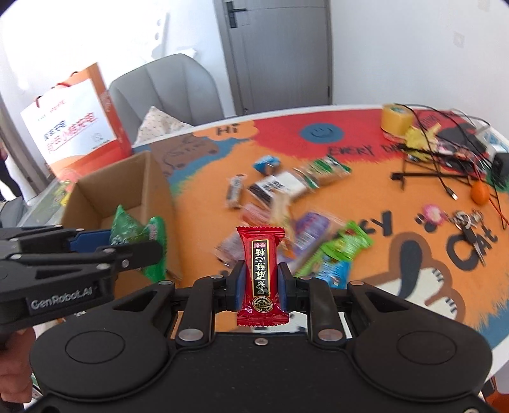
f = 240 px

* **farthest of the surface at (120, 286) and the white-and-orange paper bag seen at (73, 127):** The white-and-orange paper bag seen at (73, 127).
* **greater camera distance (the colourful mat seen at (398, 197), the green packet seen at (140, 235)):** The colourful mat.
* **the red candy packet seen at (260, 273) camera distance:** 12.9 centimeters.
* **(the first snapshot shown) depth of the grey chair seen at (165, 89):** 84.9 centimeters.
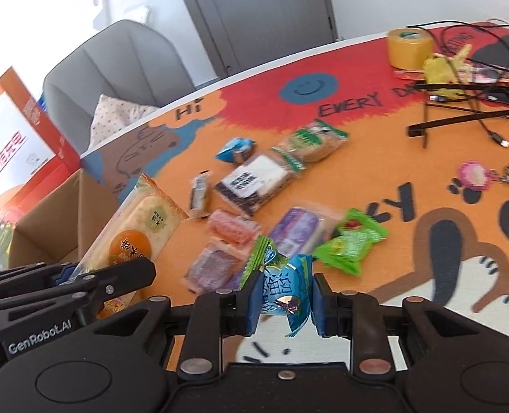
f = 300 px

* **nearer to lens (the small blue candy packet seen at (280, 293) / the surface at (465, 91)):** The small blue candy packet seen at (280, 293).
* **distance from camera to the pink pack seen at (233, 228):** 30.7 centimeters.
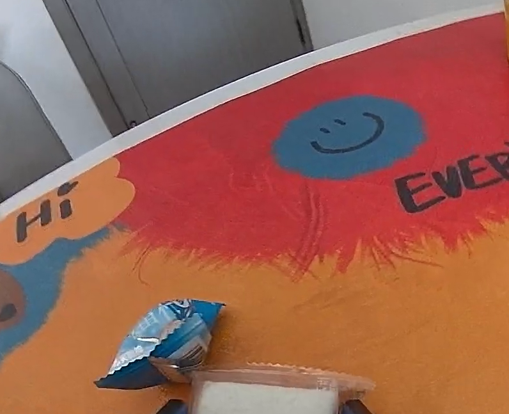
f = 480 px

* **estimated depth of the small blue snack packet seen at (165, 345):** 16.3 centimeters.
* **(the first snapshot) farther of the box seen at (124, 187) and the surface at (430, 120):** The surface at (430, 120).
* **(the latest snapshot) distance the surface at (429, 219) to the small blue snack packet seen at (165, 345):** 13.5 centimeters.
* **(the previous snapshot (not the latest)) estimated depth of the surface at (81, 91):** 80.8 centimeters.
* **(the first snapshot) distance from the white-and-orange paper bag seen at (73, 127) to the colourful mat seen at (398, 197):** 64.7 centimeters.
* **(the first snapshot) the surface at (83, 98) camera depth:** 34.8 centimeters.
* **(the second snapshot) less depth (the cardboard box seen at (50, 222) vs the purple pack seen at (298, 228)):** The purple pack.
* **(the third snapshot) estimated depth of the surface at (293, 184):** 26.6 centimeters.
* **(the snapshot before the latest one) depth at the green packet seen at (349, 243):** 25.0 centimeters.
